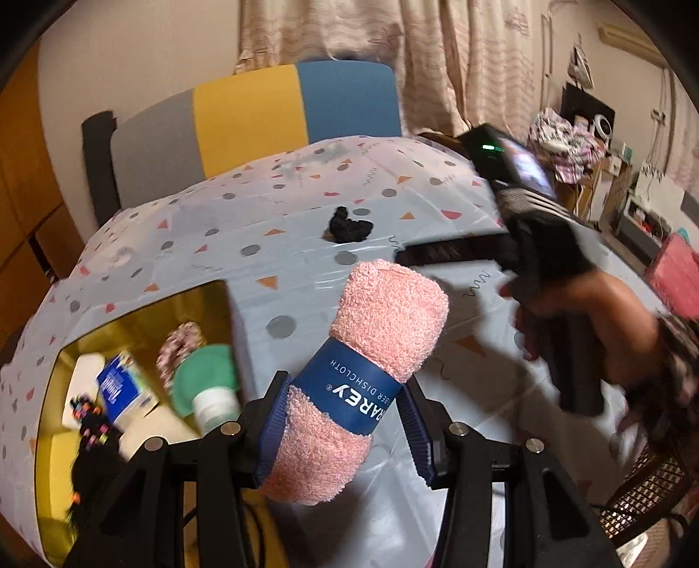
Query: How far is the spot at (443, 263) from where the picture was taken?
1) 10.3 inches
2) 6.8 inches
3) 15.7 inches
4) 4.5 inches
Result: 2) 6.8 inches
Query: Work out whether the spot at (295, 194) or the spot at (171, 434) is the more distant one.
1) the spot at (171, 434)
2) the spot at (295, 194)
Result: 2) the spot at (295, 194)
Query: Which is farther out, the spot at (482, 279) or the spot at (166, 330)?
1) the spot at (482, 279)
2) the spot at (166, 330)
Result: 1) the spot at (482, 279)
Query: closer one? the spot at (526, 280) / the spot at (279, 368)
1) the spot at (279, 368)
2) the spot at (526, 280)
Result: 2) the spot at (526, 280)
